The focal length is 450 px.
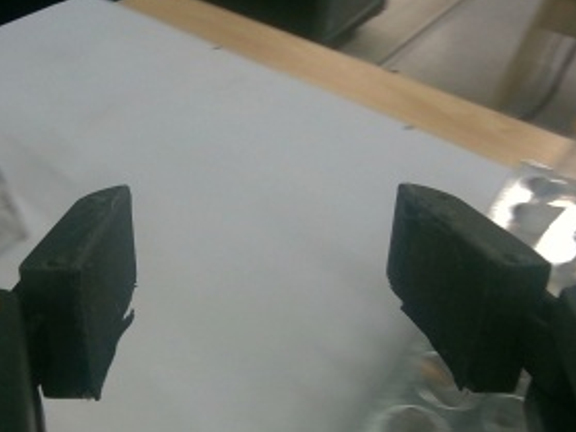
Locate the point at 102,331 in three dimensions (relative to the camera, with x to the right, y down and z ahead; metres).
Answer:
(-0.033, 0.021, 0.076)

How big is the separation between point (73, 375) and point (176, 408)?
0.150 metres

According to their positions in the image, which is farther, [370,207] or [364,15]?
[364,15]

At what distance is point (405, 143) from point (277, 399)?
0.223 m

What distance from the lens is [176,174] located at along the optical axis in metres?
0.310

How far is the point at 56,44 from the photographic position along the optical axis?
0.414 meters

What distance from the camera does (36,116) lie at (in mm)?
337

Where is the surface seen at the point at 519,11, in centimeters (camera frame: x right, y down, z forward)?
(109.1, -97.5, 230.1)

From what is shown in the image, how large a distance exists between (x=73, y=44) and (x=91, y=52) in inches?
1.03

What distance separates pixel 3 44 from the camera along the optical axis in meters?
0.406

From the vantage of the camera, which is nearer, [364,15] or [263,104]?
[263,104]

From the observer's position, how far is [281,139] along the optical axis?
1.137 feet

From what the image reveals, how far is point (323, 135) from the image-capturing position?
35.5cm

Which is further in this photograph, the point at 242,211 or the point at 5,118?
the point at 5,118

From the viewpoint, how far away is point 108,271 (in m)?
0.079

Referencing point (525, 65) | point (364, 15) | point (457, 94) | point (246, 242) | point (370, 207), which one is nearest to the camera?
point (246, 242)

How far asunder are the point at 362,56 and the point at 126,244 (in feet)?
6.300

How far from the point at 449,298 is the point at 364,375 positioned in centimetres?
15.3

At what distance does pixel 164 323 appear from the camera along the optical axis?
23.3cm

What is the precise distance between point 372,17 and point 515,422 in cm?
203.0

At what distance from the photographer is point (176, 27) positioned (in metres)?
0.494

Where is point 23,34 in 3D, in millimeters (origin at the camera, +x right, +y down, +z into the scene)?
(-267, -184, 423)

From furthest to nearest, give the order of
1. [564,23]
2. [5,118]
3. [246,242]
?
[564,23], [5,118], [246,242]
